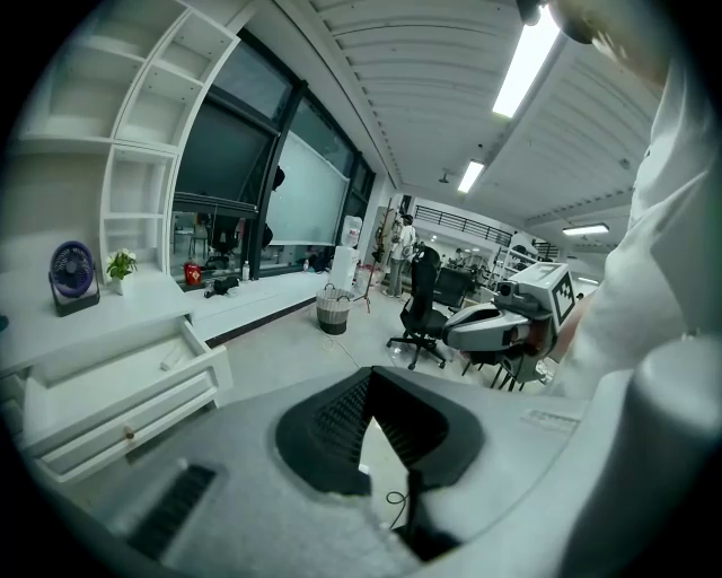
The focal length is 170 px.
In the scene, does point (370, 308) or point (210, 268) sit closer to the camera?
point (210, 268)

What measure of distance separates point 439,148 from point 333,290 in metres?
2.703

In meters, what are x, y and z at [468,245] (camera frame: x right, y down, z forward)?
(2.934, -1.187, 4.334)

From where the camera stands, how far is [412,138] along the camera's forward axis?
210.1 centimetres

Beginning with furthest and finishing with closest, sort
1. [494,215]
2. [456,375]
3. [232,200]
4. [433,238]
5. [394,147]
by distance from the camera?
1. [433,238]
2. [494,215]
3. [394,147]
4. [456,375]
5. [232,200]

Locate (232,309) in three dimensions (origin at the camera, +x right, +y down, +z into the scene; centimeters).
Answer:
(-105.1, 17.9, 115.9)

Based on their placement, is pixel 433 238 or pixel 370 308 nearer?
pixel 370 308

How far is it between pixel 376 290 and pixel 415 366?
2.164 meters

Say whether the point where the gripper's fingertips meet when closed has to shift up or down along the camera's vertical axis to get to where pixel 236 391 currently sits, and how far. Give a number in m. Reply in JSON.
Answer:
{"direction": "down", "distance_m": 0.605}

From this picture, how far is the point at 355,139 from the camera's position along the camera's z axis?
2.149m

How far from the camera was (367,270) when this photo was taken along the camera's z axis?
323.4 centimetres

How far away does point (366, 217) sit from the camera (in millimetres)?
3547

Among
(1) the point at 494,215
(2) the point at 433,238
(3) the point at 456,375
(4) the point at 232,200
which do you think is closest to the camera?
(4) the point at 232,200

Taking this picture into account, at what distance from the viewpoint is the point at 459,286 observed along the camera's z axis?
8.525 ft

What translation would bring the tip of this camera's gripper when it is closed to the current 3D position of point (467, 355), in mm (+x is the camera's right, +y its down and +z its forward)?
(130, 38, 92)

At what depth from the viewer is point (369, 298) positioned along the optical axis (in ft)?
10.057

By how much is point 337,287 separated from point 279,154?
1.829m

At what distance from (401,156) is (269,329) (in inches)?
139.68

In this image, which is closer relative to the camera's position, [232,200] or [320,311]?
[232,200]

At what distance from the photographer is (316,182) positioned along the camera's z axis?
6.556 feet

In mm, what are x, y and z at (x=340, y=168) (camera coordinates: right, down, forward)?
(-384, -1840, 2322)

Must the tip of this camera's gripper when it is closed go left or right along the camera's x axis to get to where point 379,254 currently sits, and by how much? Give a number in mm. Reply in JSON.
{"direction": "right", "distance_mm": 202}

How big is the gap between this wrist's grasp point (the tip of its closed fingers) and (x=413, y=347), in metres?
1.992

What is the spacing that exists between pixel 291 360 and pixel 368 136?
300.9 centimetres

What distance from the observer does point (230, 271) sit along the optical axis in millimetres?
1412

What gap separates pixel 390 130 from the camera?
2049mm

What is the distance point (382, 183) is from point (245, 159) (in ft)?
9.401
